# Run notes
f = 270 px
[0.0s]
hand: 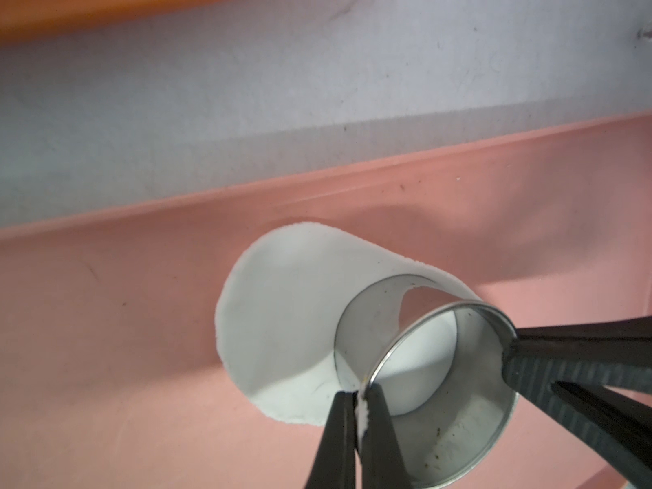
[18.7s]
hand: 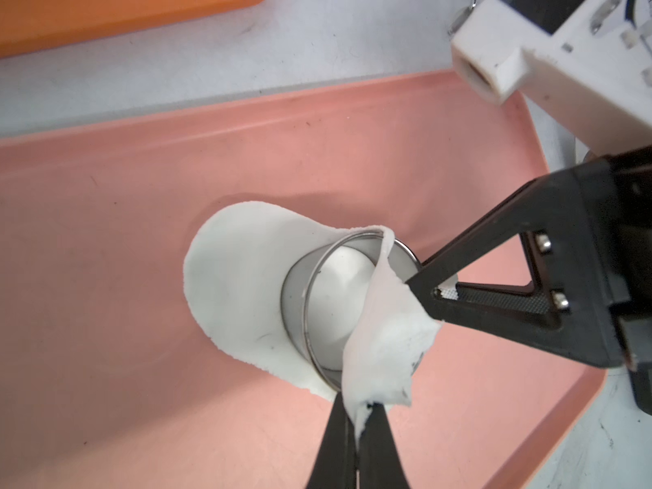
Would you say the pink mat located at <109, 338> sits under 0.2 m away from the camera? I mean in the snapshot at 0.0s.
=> yes
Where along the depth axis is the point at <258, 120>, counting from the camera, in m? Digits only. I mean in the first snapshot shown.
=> 0.089
